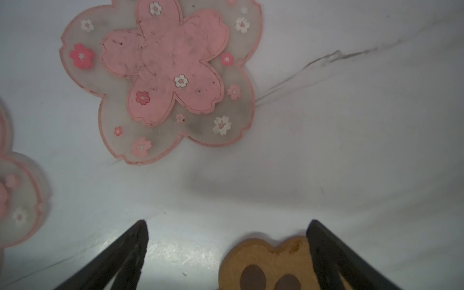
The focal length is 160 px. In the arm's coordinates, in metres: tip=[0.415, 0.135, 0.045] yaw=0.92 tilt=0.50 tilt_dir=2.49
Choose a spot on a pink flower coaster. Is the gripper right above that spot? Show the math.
Pink flower coaster: at (158, 55)
Going straight down, the gripper lands at: (223, 207)
Offset right in the picture: about -0.051 m
Offset up in the picture: about 0.111 m
Picture right, in the arm's axes = (cos(yaw), sin(yaw)) = (cos(0.92), sin(0.92)) = (0.606, 0.796)
Picture up, in the arm's axes = (-sin(yaw), cos(yaw)) = (-0.796, 0.606)
Move = offset right * picture right + offset up * picture up = -0.051 * (0.606, 0.796) + 0.111 * (-0.796, 0.606) = (-0.119, 0.027) m
New position = tip + move = (0.415, 0.135) + (-0.119, 0.027) = (0.296, 0.162) m
Distance to move = sqrt((-0.119)^2 + 0.027^2) = 0.122 m
Lined up (within 0.02 m)? 0.122 >= 0.02, so no
